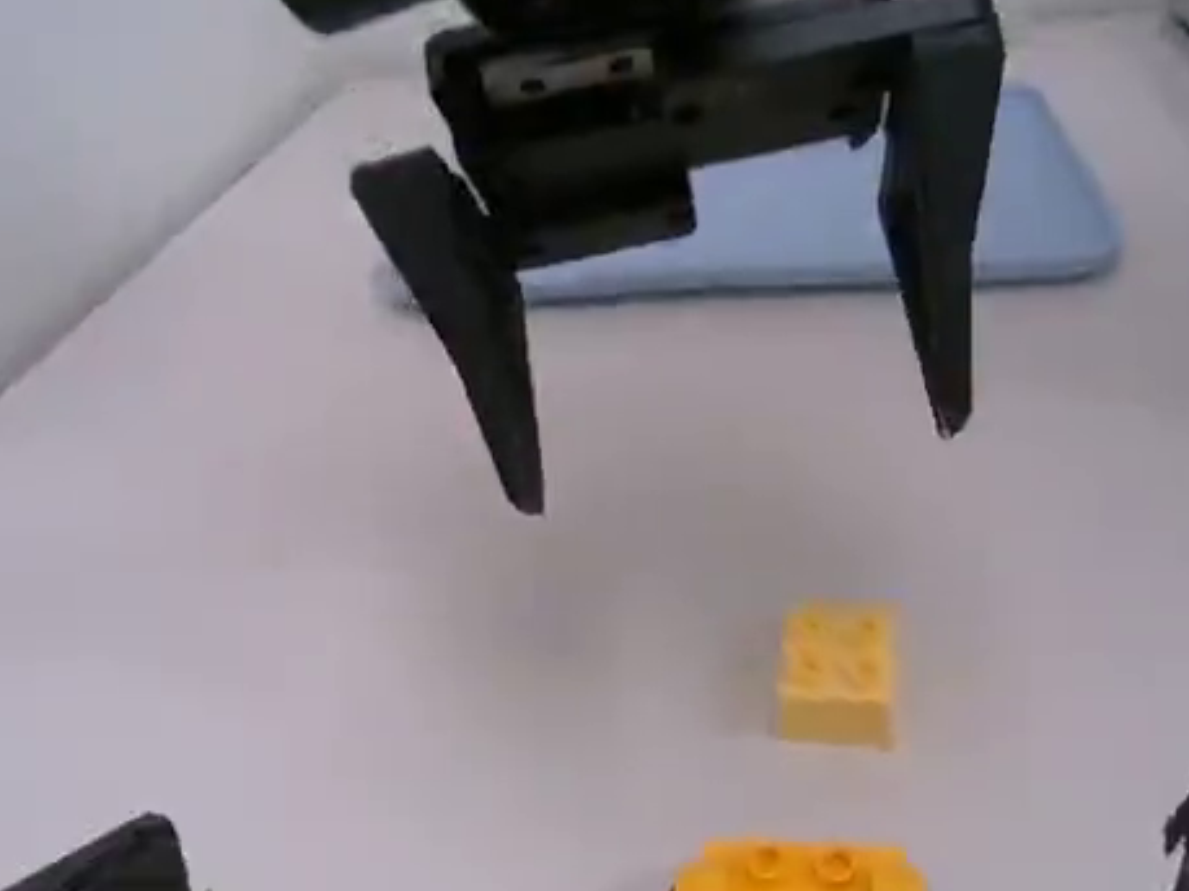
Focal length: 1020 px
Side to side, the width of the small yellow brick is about 3.3 centimetres.
